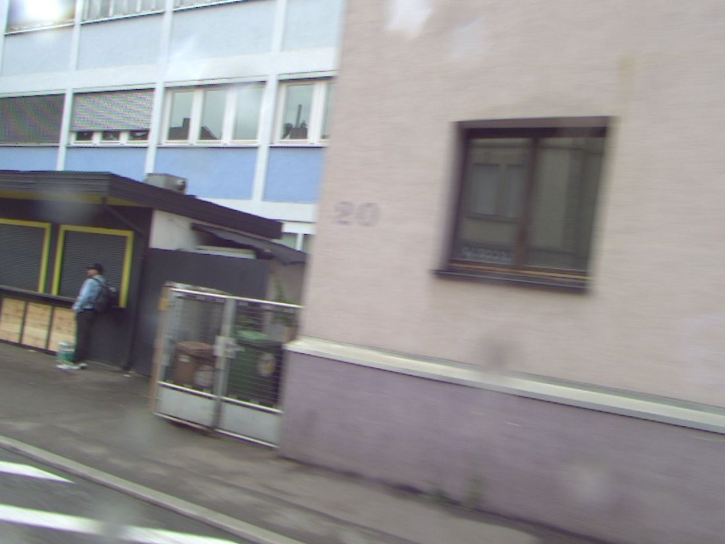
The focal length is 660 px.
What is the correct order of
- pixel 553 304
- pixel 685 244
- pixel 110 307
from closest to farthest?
pixel 685 244
pixel 553 304
pixel 110 307

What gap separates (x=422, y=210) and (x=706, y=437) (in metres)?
2.94

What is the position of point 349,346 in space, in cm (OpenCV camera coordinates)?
(-12, 69, 630)

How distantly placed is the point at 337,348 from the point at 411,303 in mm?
889

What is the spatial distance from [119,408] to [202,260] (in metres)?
2.80

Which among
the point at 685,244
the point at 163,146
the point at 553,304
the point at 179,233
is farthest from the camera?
the point at 163,146

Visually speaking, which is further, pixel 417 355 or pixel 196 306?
pixel 196 306

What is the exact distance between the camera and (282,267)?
37.2ft

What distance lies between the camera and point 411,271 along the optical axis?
20.0ft

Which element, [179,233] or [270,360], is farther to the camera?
[179,233]

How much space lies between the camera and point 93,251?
38.3 ft

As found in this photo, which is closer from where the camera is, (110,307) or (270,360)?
(270,360)

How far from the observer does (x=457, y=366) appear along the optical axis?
5685mm

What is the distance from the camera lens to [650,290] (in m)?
5.00

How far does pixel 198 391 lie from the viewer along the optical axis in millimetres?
7584

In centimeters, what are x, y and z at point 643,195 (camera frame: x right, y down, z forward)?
(218, -56, 510)

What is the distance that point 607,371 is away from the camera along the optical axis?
5073mm

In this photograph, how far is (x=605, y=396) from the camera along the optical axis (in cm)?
504

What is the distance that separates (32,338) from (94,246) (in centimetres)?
208

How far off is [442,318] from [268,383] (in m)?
3.48

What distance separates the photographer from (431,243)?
19.6 ft

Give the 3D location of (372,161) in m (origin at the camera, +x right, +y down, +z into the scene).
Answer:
(0.10, -1.01, 6.41)

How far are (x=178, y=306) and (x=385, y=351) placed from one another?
330cm
